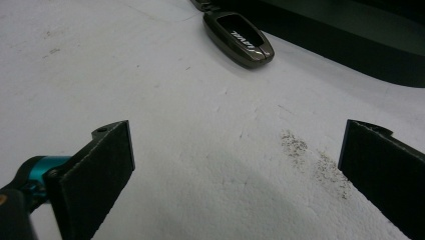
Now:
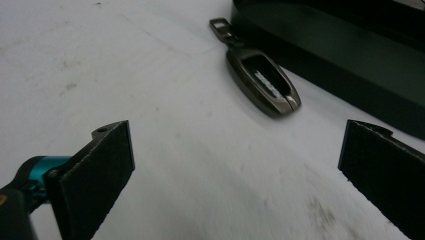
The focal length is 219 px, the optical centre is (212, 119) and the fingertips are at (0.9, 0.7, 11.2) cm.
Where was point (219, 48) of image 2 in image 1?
[197, 16]
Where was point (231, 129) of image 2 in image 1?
[208, 79]
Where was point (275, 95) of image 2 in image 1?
[249, 48]
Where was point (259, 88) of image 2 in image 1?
[234, 42]
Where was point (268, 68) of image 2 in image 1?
[243, 27]
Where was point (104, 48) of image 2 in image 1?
[87, 19]
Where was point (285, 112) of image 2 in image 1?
[259, 61]
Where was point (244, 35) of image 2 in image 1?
[220, 2]
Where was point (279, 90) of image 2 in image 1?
[253, 44]
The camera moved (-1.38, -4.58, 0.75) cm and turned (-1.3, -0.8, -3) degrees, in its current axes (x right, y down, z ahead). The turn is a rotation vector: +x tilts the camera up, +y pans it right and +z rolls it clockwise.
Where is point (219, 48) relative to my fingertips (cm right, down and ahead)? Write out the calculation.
Same point in image 1: (197, 16)
Lens distortion: small
With the camera's turn undone = (197, 16) rotated by (1.3, 0.8, 3) degrees = (206, 9)
Disparity in y = 9 - 48 = -39 px
Pixels from centre = 9 - 119 = -110 px
Depth = (focal length · move down - pixels from centre · move ahead) / disparity = (219 · (-4.58) - (-110) · 0.75) / (-39) = (-1003.02 - (-82.5)) / (-39) = -920.52 / (-39) = 23.6 cm
Right of the camera = (x - centre x) · depth / focal length = (219 - 212) · 23.6 / 219 = 0.8 cm
Down from the camera = (y - centre y) · depth / focal length = (48 - 119) · 23.6 / 219 = -7.7 cm
Offset = (right, down, depth) - fingertips = (0.8, -7.7, 23.6) - (0.9, 0.7, 11.2) = (-0.1, -8.4, 12.4) cm
If I closed now, would that point be between the fingertips? no
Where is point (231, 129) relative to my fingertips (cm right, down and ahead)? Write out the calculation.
Same point in image 1: (208, 79)
Lens distortion: small
With the camera's turn undone = (208, 79) rotated by (1.3, 0.8, 3) degrees = (213, 74)
Disparity in y = 74 - 129 = -55 px
Pixels from centre = 74 - 119 = -45 px
Depth = (focal length · move down - pixels from centre · move ahead) / disparity = (219 · (-4.58) - (-45) · 0.75) / (-55) = (-1003.02 - (-33.75)) / (-55) = -969.27 / (-55) = 17.6 cm
Right of the camera = (x - centre x) · depth / focal length = (231 - 212) · 17.6 / 219 = 1.5 cm
Down from the camera = (y - centre y) · depth / focal length = (129 - 119) · 17.6 / 219 = 0.8 cm
Offset = (right, down, depth) - fingertips = (1.5, 0.8, 17.6) - (0.9, 0.7, 11.2) = (0.6, 0.1, 6.4) cm
If I closed now, would that point be between the fingertips? no
